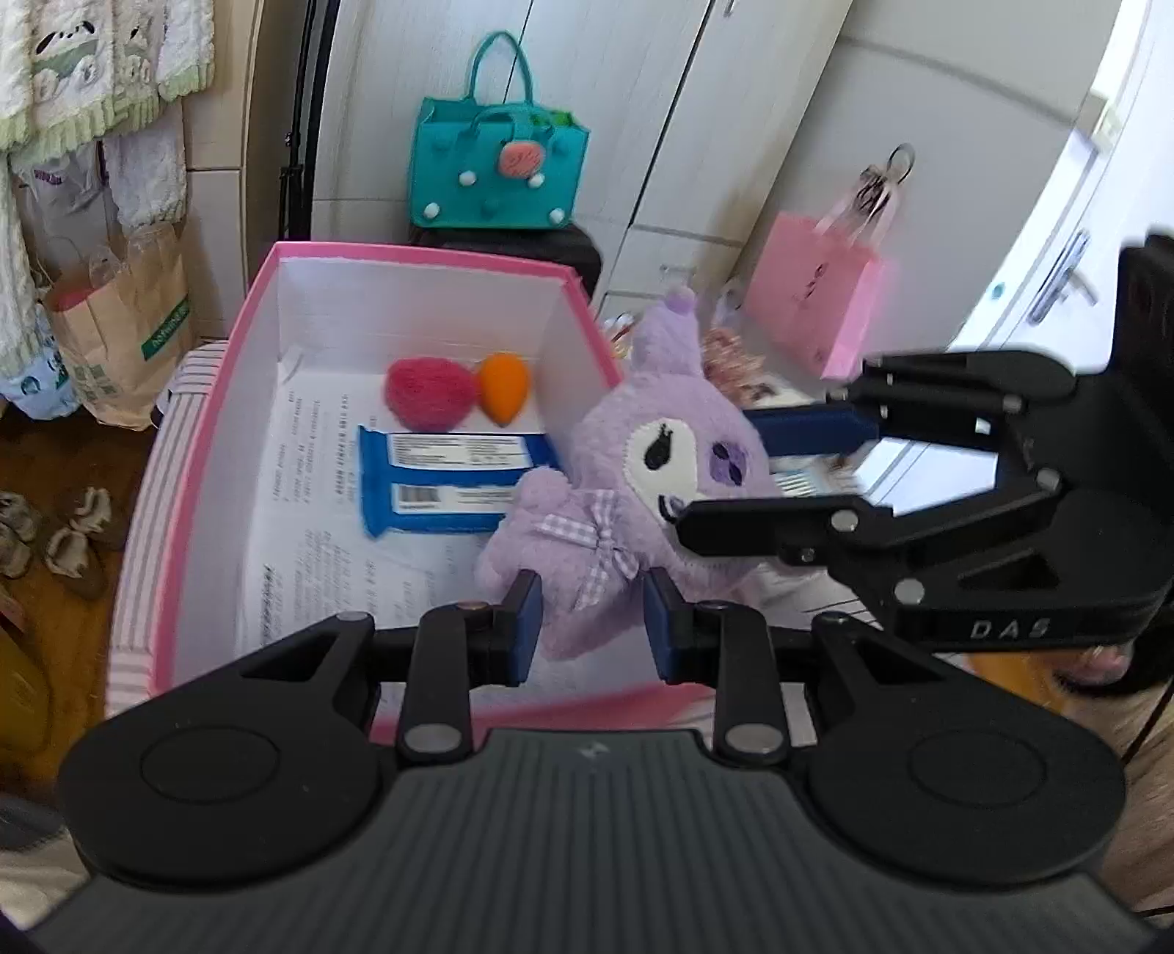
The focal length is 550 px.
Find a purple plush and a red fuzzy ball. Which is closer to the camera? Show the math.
Purple plush: pixel (662, 442), depth ≈ 16.3 cm
Red fuzzy ball: pixel (430, 395), depth ≈ 34.9 cm
Compare the depths: 16.3 < 34.9
Answer: purple plush
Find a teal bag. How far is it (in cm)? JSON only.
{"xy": [486, 166], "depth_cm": 80.4}
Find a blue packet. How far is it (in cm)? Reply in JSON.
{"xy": [417, 481], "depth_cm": 31.3}
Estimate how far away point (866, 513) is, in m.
0.126
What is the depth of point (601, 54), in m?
0.857
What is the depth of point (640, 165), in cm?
107.4
